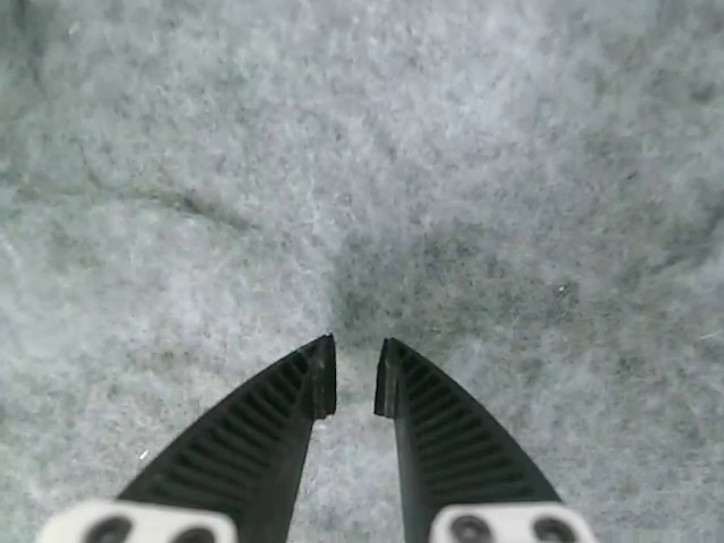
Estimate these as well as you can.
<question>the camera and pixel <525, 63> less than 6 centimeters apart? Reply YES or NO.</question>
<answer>NO.</answer>
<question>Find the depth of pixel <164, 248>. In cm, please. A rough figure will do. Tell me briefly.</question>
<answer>12 centimeters from the camera.</answer>
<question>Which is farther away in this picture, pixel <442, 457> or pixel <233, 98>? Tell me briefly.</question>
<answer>Pixel <233, 98> is further.</answer>
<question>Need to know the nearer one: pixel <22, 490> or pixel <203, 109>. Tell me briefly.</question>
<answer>That would be pixel <203, 109>.</answer>
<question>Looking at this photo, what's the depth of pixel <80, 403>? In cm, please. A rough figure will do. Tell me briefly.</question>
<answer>Approximately 14 centimeters.</answer>
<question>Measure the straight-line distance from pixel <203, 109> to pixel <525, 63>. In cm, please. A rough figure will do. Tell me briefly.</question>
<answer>7 centimeters or so.</answer>
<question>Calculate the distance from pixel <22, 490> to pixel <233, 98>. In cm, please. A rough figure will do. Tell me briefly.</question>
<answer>It comes to 12 centimeters.</answer>
